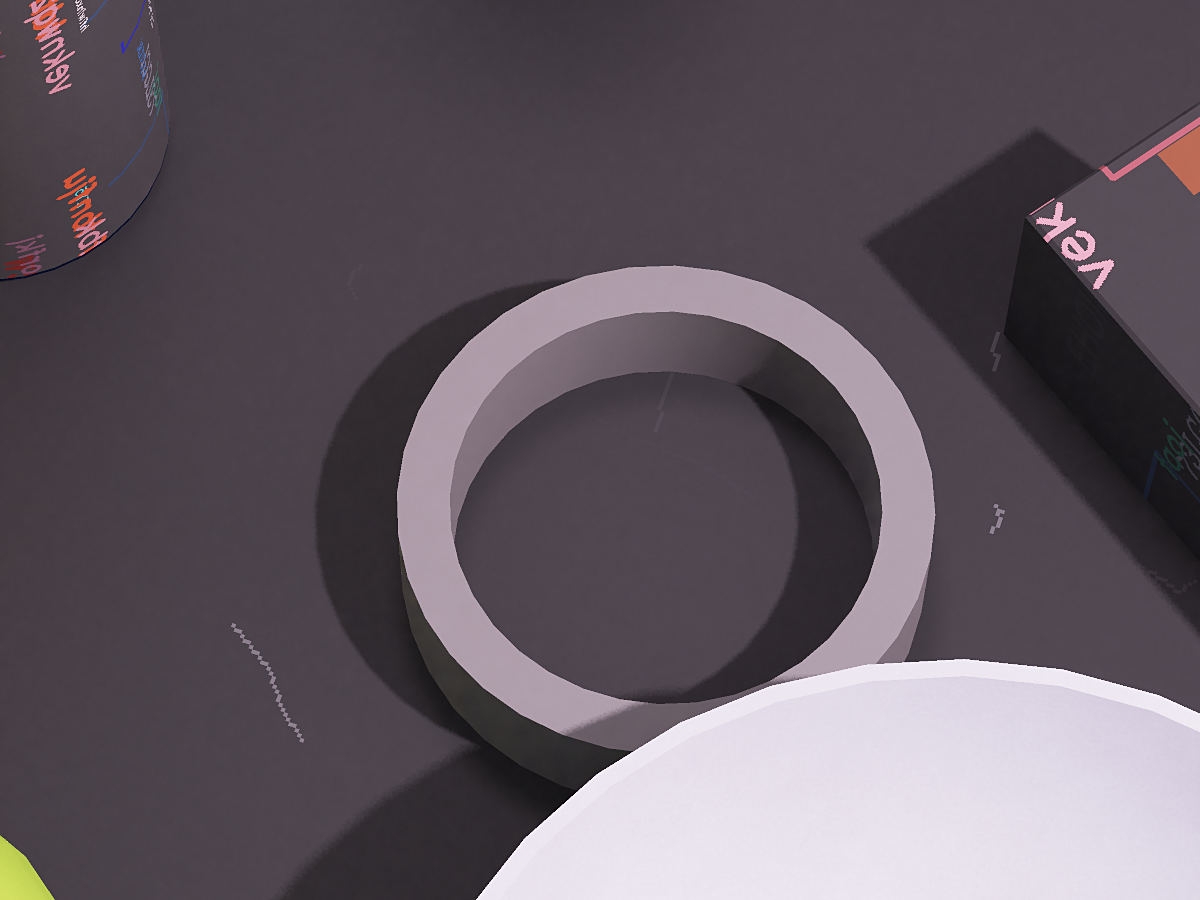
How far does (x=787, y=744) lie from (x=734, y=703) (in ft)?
0.047

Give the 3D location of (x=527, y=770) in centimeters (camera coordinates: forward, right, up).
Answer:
(83.4, -1.3, -5.7)

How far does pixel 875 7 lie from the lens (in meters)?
0.902

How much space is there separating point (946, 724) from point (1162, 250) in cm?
9.9

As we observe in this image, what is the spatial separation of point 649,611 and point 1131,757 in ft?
0.339

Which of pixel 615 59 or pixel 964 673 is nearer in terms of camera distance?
pixel 964 673

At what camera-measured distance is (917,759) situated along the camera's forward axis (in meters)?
0.792

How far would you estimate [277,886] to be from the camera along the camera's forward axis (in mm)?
825

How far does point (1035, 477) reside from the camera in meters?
0.860

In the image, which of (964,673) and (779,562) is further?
(779,562)

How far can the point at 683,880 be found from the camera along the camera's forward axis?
31.15 inches

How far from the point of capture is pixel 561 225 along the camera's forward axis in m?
0.882

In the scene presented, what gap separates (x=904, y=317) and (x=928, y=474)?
0.050 meters

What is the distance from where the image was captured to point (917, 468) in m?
0.834

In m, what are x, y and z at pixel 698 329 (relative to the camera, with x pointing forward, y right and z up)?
(0.852, 0.018, 0.022)

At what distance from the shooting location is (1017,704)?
782 mm

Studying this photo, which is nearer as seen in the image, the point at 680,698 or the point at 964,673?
the point at 964,673

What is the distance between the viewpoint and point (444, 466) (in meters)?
0.833

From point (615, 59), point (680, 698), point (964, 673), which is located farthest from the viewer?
point (615, 59)

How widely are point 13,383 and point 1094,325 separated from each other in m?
0.198

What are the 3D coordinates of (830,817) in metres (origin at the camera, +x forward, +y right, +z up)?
(0.796, 0.039, -0.062)

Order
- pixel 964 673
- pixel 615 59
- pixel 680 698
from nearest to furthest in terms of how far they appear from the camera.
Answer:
pixel 964 673 → pixel 680 698 → pixel 615 59

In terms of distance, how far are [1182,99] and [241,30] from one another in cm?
17.9
